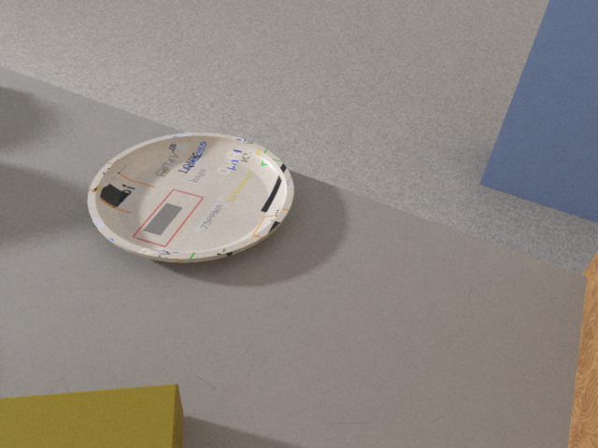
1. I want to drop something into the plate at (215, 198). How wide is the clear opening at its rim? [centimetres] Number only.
13.0
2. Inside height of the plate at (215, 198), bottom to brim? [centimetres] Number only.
1.1
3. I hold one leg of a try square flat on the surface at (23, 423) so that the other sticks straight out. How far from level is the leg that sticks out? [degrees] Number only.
90
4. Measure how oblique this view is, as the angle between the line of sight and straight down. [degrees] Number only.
48
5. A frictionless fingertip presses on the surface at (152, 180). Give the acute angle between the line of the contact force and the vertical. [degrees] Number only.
0
